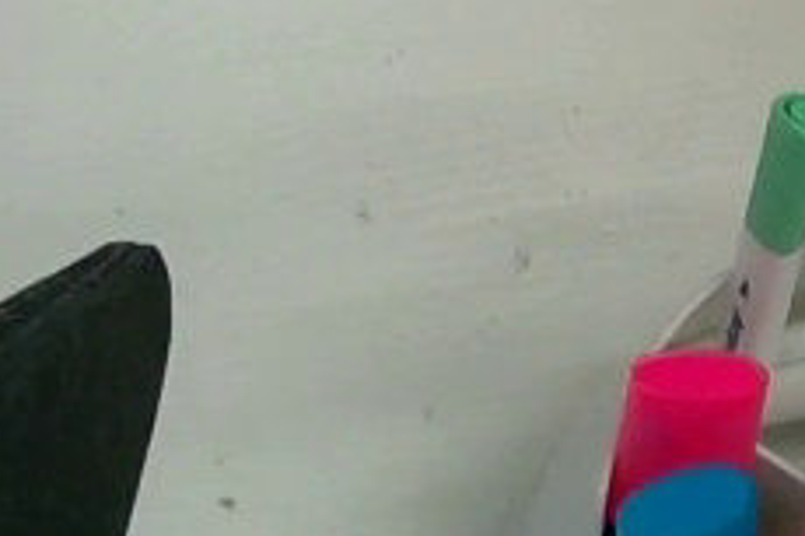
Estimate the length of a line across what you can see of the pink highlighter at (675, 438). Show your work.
True span ~ 2.4 cm
Edges: (619, 429), (754, 451)
Span in the image = sqrt((754 - 619)**2 + (451 - 429)**2) = 137 px
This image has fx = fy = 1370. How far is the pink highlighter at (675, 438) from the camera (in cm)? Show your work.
Distance = focal length * true span / span in the image = 1370 * 2.4 / 137 = 24.0 cm
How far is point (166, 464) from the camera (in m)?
0.32
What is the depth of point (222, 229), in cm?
35.1
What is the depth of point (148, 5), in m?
0.37
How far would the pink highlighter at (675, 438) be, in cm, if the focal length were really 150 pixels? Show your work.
Distance = focal length * true span / span in the image = 150 * 2.4 / 137 = 2.6 cm
